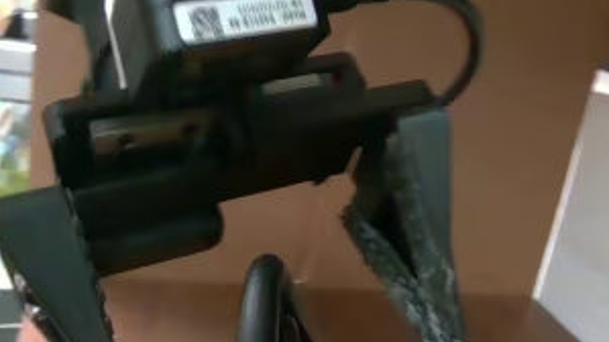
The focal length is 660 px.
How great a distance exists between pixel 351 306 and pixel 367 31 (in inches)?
15.67

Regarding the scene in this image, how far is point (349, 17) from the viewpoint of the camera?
88.6 cm

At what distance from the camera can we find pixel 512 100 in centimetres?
98.8

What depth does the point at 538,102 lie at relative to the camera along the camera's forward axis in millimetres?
1001

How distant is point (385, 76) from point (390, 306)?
0.345 m

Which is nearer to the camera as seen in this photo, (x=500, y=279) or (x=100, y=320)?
(x=100, y=320)

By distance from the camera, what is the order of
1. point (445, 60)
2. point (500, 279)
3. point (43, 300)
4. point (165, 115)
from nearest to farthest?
point (43, 300)
point (165, 115)
point (445, 60)
point (500, 279)

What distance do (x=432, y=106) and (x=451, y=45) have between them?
749mm

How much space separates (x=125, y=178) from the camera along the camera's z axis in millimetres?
209

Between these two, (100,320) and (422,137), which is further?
(422,137)

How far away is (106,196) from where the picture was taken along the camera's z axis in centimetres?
20.7

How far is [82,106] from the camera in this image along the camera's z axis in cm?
18.7

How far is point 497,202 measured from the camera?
1043mm

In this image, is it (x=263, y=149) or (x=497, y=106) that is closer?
(x=263, y=149)

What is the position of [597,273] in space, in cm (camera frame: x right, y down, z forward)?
(43.5, 15.3, 99.1)

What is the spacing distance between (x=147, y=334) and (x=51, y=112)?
687mm

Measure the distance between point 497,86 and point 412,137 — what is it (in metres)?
0.811

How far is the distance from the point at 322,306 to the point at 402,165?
2.571 feet

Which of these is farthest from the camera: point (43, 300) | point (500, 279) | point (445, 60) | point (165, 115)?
point (500, 279)

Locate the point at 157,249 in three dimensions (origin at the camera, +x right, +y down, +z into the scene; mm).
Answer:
(-50, 26, 222)

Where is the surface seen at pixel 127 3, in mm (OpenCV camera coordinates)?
(-39, -37, 144)

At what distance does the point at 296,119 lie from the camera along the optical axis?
203mm

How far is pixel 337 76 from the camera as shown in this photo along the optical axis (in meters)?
0.217
